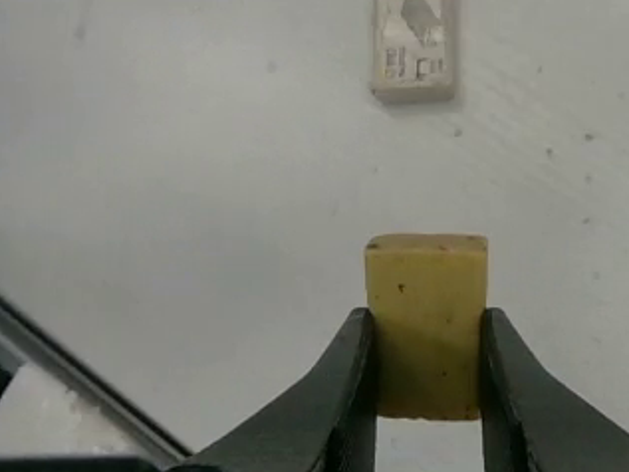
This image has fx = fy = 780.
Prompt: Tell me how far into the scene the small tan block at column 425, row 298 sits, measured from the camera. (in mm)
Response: 139

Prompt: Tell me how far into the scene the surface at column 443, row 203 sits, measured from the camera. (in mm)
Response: 300

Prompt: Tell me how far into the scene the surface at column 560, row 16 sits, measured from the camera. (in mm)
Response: 293

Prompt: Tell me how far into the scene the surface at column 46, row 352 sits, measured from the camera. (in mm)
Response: 352

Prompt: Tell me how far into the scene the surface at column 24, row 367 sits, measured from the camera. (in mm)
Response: 346

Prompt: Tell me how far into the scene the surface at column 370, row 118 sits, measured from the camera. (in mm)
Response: 315

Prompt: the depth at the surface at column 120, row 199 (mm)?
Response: 351

